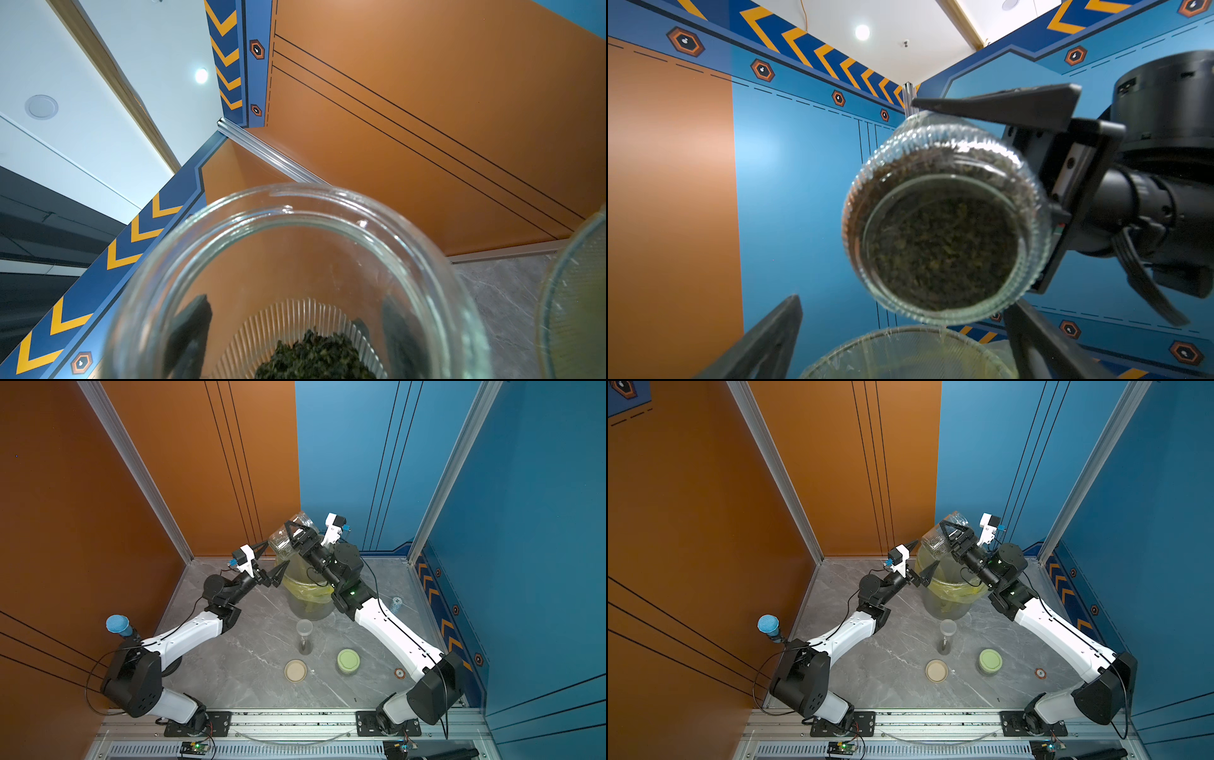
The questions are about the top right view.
- the dark crumbly tea leaves at (938,250) gripper-relative location: Right 1.2 cm; up 3.2 cm; back 0.2 cm.
